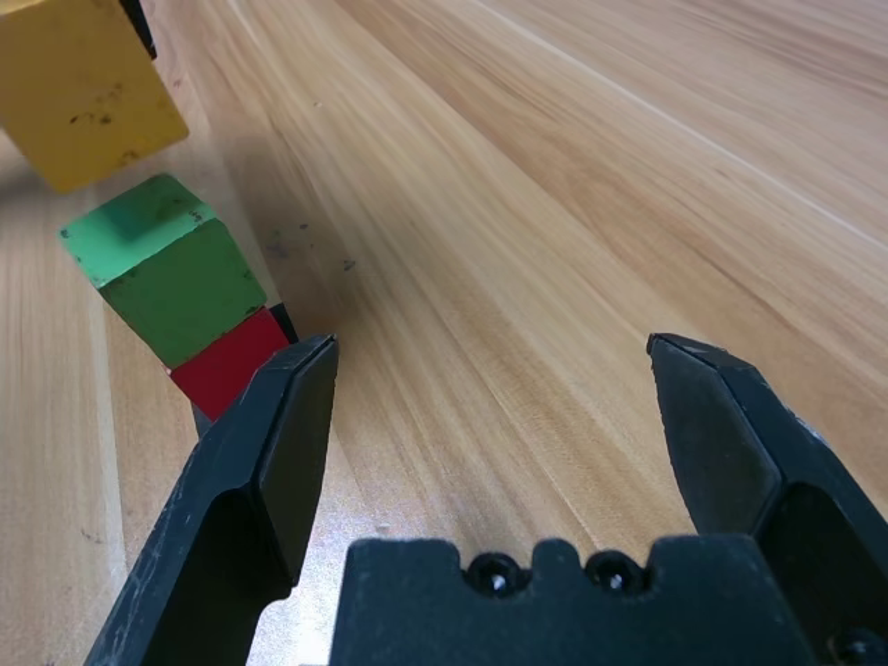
**Question:** To set a cup down right next to the red block at pixel <214, 378>, which side of the image should it go on, left or right?
**Answer:** Left

**Question:** Trimming the image from the top edge downward, which of the green block at pixel <156, 250> or the red block at pixel <214, 378> stays visible longer?
**Answer:** The red block

**Question:** If you pull the green block at pixel <156, 250> toward the centre of the photo, on which side of it are you, left or right?
**Answer:** Right

